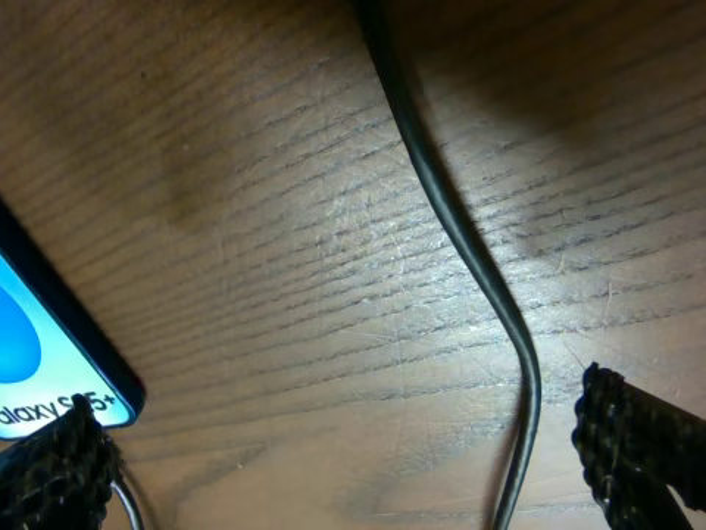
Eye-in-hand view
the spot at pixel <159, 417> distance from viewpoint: 0.167 m
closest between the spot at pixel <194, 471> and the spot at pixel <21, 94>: the spot at pixel <21, 94>
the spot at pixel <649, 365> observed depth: 0.130 m
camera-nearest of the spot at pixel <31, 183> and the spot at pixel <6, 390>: the spot at pixel <31, 183>
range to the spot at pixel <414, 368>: 0.141 m
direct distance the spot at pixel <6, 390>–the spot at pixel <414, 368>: 0.140 m
